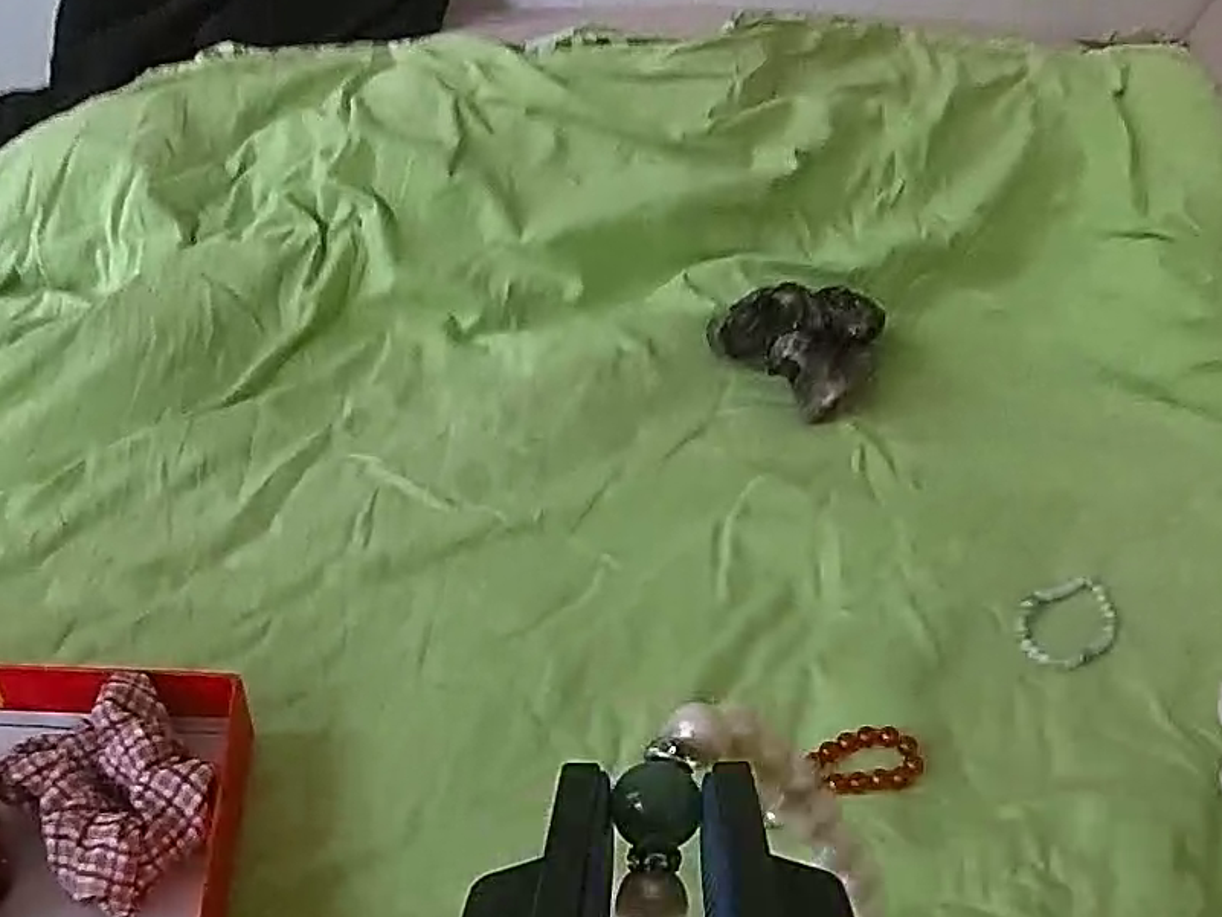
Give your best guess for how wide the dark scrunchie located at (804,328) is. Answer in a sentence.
Measured across, the dark scrunchie located at (804,328) comes to 8.1 centimeters.
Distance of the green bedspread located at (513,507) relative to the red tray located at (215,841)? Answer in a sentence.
The distance from the red tray located at (215,841) to the green bedspread located at (513,507) is 22.7 centimeters.
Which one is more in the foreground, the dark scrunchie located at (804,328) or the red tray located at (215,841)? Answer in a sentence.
Between the red tray located at (215,841) and the dark scrunchie located at (804,328), the nearer to the camera turns out to be the red tray.
